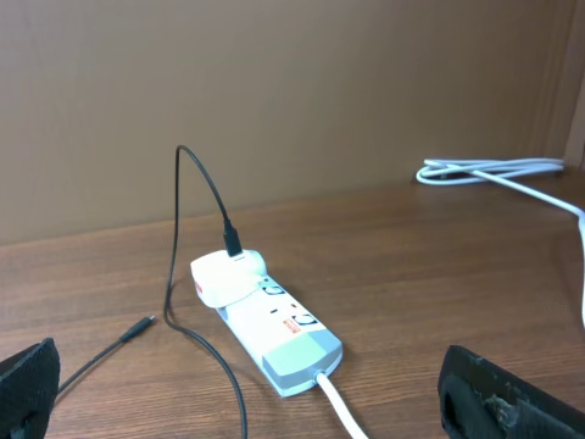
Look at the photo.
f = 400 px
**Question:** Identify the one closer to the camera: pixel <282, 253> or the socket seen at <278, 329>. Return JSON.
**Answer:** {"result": "socket seen at <278, 329>"}

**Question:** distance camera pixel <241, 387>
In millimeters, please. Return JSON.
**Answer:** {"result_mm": 316}

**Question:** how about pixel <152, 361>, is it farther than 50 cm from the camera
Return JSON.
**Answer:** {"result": false}

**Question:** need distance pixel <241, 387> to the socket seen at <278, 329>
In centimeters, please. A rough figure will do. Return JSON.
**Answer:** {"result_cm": 5}

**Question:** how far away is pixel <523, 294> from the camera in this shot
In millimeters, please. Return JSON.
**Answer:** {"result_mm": 395}

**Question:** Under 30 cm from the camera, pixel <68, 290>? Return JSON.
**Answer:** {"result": false}

